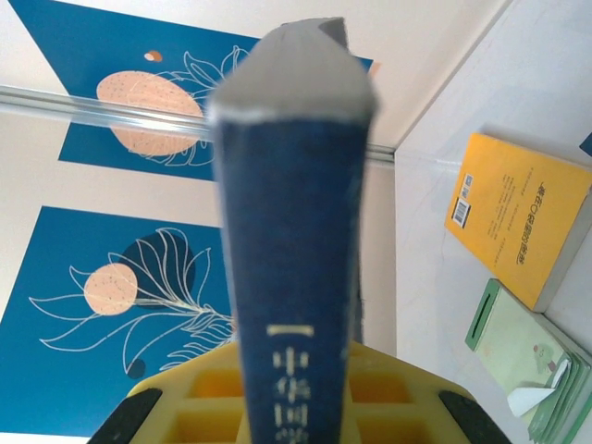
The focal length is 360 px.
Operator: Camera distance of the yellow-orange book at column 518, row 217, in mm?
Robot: 389 millimetres
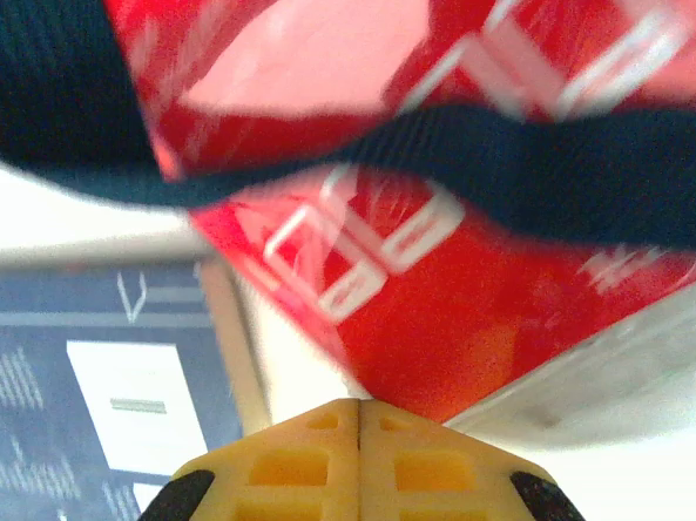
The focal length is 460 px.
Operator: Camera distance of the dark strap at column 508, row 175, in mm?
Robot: 66 millimetres
